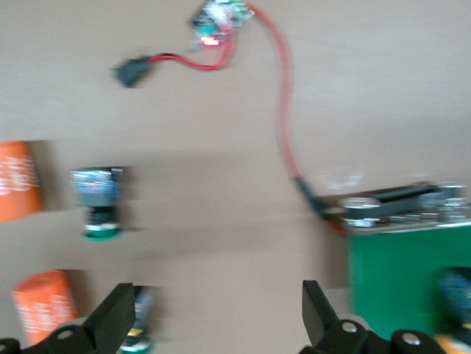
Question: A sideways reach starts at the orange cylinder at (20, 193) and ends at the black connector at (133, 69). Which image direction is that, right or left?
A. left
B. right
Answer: B.

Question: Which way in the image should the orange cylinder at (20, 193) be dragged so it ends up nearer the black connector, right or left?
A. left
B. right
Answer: B.

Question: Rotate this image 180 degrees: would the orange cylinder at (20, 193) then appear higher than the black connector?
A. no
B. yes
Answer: B.

